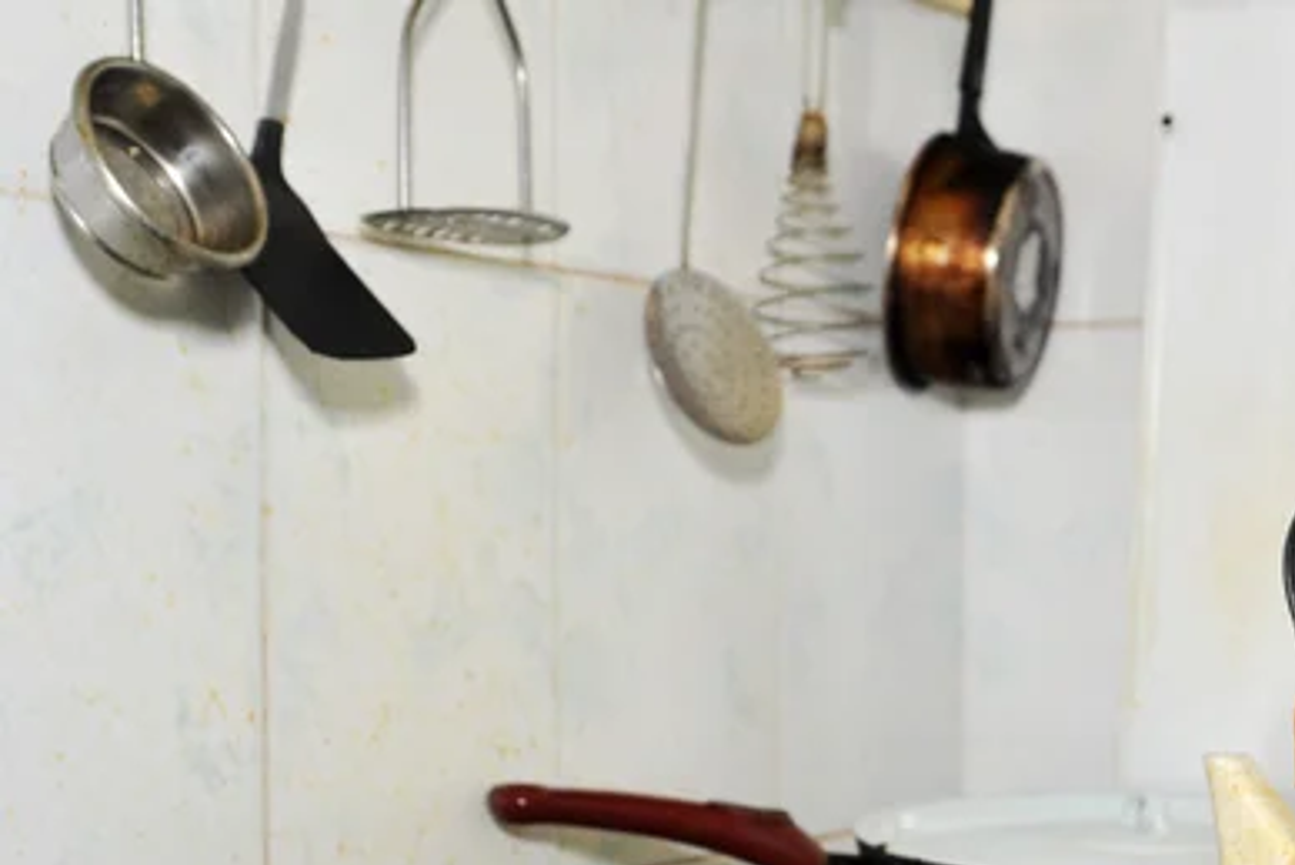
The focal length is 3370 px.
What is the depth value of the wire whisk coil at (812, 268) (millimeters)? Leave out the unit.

1776

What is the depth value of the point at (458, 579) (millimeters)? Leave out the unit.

1543

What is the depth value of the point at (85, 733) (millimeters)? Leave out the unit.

1371

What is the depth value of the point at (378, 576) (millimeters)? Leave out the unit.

1501

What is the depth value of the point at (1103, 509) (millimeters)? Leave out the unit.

1881

